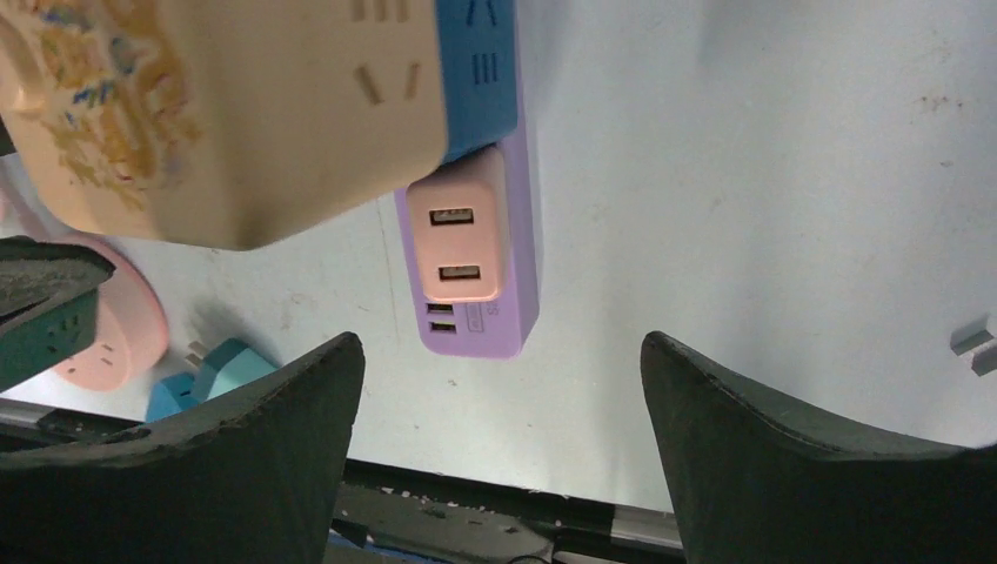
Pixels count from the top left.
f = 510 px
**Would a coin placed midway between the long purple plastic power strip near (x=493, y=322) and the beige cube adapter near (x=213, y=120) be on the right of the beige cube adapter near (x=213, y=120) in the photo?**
Yes

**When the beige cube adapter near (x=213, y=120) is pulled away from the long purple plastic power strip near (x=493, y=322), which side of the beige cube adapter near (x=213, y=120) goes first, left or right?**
Left

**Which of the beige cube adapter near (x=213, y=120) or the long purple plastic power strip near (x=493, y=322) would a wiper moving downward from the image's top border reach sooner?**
The beige cube adapter

